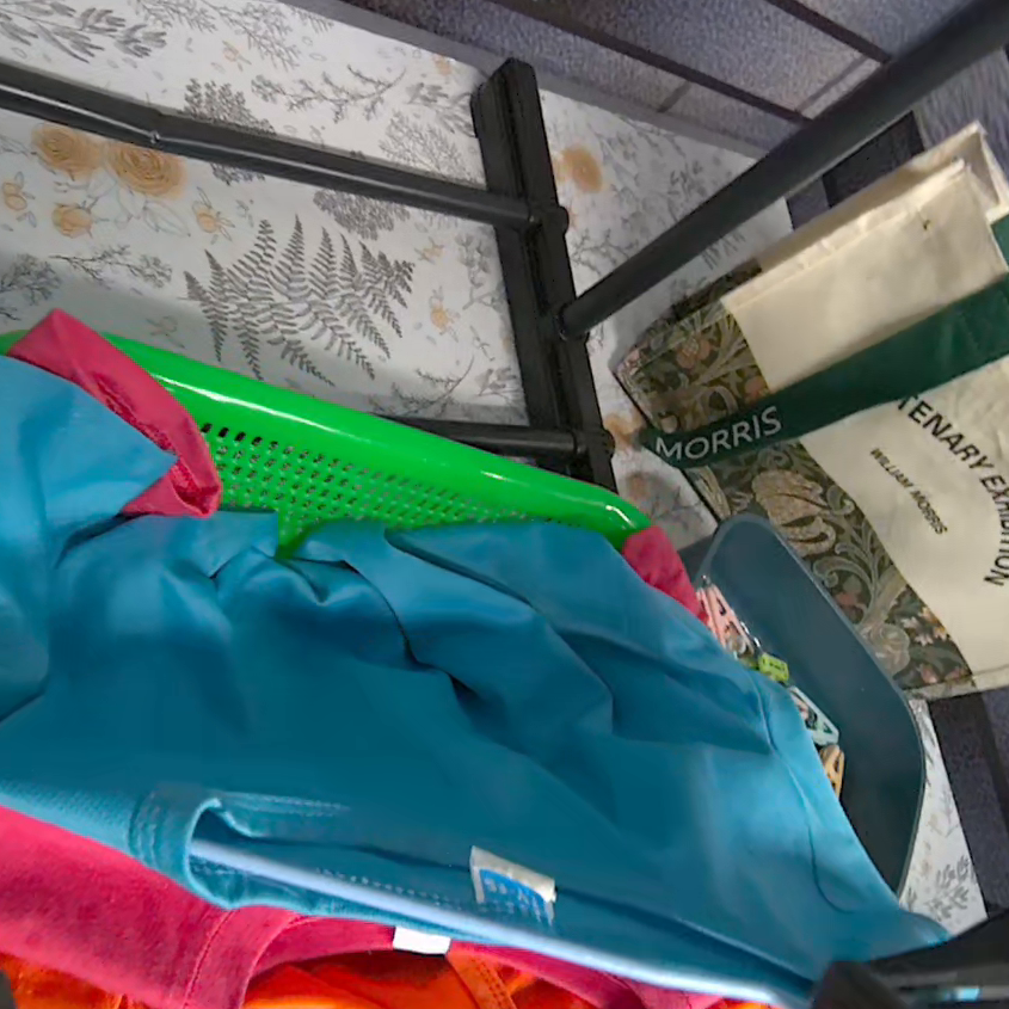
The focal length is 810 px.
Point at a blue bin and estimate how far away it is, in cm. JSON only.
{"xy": [746, 561], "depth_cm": 56.1}
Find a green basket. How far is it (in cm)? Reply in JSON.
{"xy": [317, 462], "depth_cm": 36.1}
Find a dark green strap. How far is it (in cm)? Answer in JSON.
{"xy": [994, 322], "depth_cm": 45.0}
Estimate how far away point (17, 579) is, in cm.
26.6
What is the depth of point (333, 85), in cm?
52.7
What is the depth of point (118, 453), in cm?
31.1
